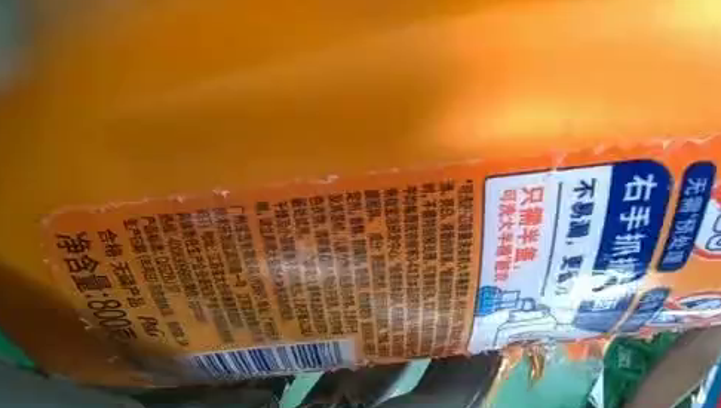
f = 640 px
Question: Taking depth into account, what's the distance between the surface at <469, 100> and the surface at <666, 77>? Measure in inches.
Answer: 1.1 in

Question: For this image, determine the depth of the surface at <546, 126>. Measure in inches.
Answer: 3.7 in

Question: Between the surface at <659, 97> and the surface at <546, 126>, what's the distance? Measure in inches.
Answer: 0.6 in

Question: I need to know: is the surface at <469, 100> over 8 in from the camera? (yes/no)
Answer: no

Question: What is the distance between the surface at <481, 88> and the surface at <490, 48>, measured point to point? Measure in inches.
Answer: 0.2 in

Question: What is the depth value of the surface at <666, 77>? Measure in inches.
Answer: 3.7 in

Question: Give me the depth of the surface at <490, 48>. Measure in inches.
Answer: 3.6 in

